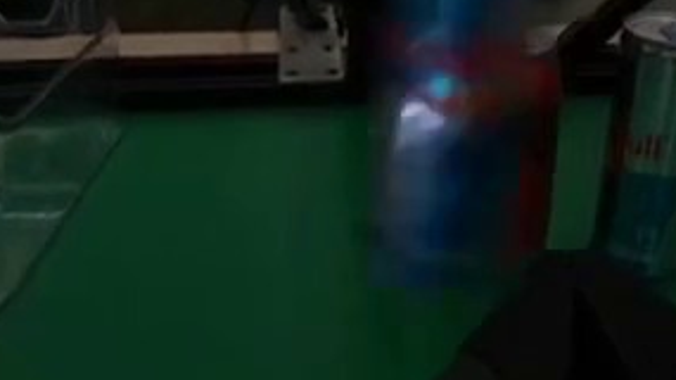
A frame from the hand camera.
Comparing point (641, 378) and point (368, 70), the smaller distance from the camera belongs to point (641, 378).
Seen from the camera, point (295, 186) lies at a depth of 19.6 in.
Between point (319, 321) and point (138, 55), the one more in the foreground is point (319, 321).
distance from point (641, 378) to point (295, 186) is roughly 17.2 in
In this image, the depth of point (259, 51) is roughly 26.0 in.
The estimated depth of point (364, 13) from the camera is 22.9 in.
